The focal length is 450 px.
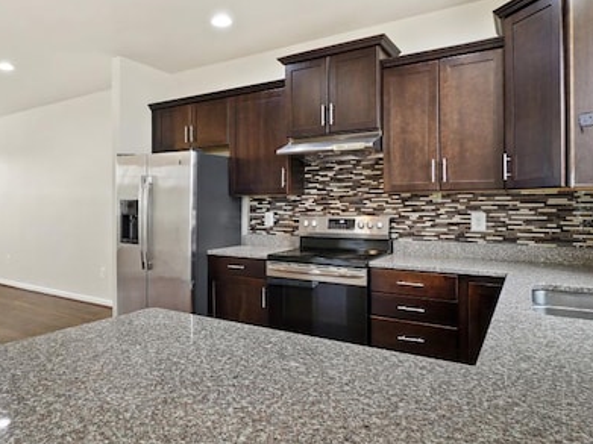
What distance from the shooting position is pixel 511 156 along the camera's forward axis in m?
2.76

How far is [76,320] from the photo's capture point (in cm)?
454

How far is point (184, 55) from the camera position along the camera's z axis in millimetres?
3928

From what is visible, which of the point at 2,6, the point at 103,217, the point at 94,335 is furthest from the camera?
the point at 103,217

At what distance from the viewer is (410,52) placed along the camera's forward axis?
136 inches

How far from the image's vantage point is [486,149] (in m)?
2.90

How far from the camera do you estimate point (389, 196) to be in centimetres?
345

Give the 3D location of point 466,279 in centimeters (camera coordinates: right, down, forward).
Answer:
(90, 31, 268)

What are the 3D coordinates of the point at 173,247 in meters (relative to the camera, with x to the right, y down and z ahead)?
(-0.97, 0.20, 3.44)

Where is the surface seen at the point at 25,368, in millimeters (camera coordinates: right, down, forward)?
(-577, 313, 894)

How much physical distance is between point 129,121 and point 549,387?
376 cm

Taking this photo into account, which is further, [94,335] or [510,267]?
[510,267]

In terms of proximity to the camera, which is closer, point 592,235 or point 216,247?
point 592,235

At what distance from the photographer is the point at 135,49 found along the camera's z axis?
3722mm

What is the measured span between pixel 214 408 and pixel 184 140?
11.3ft

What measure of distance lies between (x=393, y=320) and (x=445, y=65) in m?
1.60

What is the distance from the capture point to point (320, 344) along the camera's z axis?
3.79ft

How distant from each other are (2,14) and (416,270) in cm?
330

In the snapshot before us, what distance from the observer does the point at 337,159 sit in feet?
11.9

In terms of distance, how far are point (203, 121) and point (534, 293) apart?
2.74 metres

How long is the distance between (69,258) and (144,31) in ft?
11.0

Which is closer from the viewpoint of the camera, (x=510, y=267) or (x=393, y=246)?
(x=510, y=267)

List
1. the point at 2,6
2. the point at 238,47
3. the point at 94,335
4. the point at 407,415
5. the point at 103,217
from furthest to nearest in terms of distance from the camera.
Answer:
the point at 103,217
the point at 238,47
the point at 2,6
the point at 94,335
the point at 407,415
